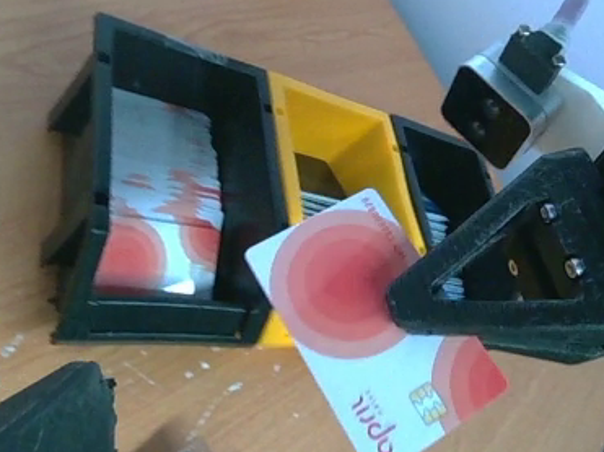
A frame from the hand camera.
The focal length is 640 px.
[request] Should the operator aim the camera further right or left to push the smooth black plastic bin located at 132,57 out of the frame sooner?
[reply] right
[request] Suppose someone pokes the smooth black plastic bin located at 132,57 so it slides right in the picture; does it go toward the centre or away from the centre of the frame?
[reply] toward the centre
